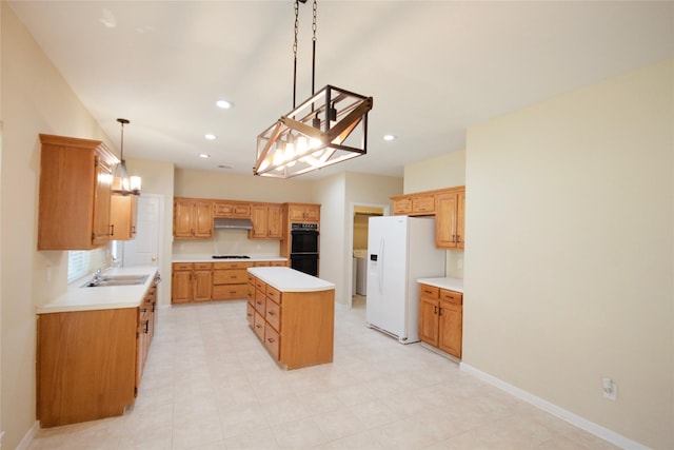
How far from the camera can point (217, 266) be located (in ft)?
20.9

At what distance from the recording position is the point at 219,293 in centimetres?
639

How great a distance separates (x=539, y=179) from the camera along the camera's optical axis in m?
2.90

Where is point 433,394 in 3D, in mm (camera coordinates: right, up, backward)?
(912, -1605, -2994)

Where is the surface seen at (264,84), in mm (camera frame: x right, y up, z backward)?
(-619, 1201, -2713)

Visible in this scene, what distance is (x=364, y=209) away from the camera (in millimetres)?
7023

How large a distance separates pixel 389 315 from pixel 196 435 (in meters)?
2.95

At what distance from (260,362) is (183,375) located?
797 millimetres

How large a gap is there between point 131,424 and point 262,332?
1757mm

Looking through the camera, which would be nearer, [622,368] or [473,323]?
[622,368]

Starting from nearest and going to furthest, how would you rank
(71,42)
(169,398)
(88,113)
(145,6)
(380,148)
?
(145,6) → (71,42) → (169,398) → (88,113) → (380,148)

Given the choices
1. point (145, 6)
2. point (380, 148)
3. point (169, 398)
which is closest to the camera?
point (145, 6)

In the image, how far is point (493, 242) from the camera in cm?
329

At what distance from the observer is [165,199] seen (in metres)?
5.80

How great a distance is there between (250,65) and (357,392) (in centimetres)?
298

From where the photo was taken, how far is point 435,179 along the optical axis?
5.00 m

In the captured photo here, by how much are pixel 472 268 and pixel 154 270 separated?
4367 millimetres

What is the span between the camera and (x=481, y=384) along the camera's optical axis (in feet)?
10.7

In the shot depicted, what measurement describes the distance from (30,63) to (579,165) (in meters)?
4.13

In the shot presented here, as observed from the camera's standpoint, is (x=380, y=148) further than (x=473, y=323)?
Yes

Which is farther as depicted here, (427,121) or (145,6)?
(427,121)

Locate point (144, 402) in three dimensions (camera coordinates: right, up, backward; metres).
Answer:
(-1.67, -1.54, -2.75)

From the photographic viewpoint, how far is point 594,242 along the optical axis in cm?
252
